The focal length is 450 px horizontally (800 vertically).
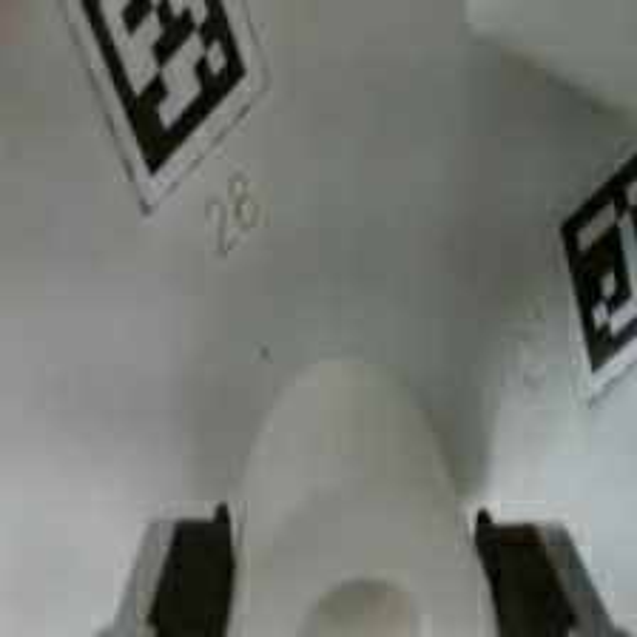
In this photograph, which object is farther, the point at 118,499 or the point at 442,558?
the point at 118,499

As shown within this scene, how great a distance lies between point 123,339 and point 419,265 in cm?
5.9

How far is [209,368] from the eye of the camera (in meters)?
0.091

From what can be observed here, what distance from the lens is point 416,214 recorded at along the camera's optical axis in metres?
0.089

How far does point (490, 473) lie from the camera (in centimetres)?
9.9

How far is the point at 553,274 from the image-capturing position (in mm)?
93

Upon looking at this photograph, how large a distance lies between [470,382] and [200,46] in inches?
2.57

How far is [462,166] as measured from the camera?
8.7 cm

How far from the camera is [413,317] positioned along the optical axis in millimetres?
92

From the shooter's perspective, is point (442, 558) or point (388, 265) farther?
point (388, 265)

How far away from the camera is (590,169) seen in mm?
89

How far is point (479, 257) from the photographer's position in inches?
3.58

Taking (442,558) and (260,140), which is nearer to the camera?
(442,558)

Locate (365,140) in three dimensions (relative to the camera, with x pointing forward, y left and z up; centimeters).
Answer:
(8.5, -0.8, 1.8)

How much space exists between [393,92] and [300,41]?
0.018 m

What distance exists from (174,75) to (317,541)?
5.3cm

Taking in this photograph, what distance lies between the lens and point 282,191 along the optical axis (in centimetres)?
8.6

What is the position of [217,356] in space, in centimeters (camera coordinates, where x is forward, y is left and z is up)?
(9.1, 2.1, -0.5)

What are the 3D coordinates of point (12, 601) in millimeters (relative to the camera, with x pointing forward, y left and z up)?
(96, 67, -35)

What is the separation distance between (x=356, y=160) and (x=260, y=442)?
3.7cm

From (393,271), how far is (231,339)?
0.110ft
